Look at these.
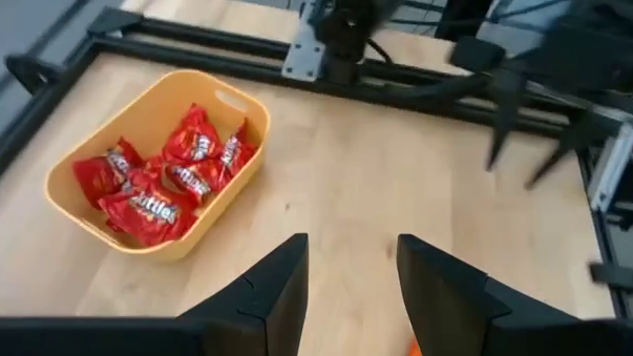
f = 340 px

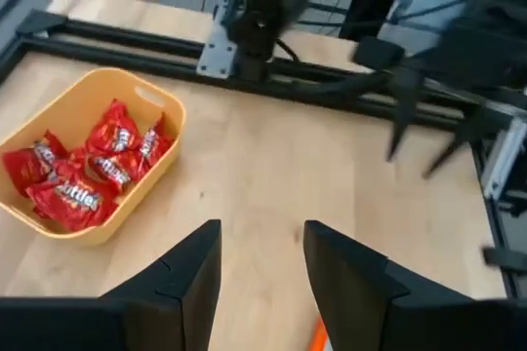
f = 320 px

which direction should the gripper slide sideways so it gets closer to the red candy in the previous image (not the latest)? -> left
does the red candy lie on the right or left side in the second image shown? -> left
